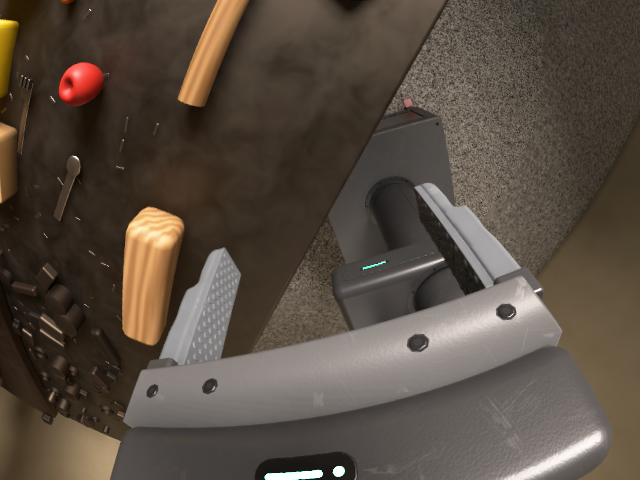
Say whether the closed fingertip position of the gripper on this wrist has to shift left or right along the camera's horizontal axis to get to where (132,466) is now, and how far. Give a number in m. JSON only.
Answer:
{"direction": "left", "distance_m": 0.045}

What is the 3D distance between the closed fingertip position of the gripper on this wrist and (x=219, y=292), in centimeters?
5.8

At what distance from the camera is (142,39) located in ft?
0.93

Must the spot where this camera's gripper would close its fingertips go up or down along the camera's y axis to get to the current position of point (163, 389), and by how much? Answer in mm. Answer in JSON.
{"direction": "down", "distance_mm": 44}

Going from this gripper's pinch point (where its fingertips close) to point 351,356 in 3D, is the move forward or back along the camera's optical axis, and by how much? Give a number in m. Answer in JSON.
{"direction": "back", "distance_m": 0.092}

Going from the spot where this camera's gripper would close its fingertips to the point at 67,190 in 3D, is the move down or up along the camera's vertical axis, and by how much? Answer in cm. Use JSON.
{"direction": "up", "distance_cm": 7.8}

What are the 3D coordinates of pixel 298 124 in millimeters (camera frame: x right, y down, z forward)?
(-27, -144, 362)

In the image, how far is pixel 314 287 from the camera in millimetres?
1614

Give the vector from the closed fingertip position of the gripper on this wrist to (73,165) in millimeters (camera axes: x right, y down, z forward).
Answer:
(-375, -110, 195)

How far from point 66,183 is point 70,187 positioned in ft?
0.03

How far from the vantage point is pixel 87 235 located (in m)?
0.43

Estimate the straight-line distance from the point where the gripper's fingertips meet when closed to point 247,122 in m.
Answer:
0.27

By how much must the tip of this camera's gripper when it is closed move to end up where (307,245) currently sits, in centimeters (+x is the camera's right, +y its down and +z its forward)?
(-1.9, 1.2, 30.4)

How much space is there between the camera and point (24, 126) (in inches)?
12.17

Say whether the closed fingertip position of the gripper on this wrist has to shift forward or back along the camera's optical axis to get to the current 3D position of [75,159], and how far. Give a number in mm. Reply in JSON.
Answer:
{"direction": "forward", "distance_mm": 192}

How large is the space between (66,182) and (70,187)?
0.45 inches

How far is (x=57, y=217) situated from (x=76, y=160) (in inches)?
5.39

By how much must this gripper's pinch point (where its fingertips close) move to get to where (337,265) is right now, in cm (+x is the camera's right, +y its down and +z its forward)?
(8.8, 13.2, 138.7)

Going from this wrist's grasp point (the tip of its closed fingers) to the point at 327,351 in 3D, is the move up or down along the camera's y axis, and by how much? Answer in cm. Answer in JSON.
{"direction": "down", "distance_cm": 2.8}

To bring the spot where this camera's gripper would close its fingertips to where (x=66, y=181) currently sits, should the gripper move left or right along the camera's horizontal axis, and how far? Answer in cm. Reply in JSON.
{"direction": "left", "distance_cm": 41.0}
